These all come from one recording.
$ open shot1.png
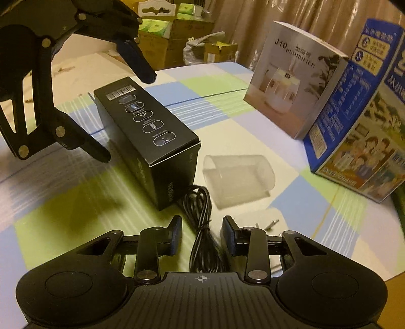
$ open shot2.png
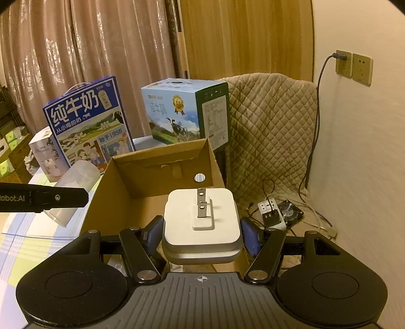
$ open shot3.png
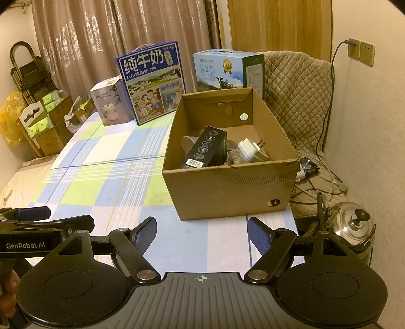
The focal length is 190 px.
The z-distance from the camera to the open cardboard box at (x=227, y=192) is 30.7 centimetres.
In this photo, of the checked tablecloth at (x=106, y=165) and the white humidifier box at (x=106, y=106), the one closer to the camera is the checked tablecloth.
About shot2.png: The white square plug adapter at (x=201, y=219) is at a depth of 12.1 centimetres.
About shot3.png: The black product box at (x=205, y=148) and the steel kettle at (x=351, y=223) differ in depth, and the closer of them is the black product box.
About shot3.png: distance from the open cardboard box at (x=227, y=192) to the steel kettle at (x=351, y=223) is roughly 45.2 centimetres
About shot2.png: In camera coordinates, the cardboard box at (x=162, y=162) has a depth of 39.3 centimetres.
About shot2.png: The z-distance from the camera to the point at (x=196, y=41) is 52.2 centimetres.
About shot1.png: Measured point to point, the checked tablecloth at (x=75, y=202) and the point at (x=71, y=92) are 90.3 centimetres apart.
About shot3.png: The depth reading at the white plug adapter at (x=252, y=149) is 40.7 centimetres.
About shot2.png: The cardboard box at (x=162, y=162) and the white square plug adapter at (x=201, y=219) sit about 29.0 centimetres from each other.
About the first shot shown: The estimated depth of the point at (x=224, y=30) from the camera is 124.8 centimetres.
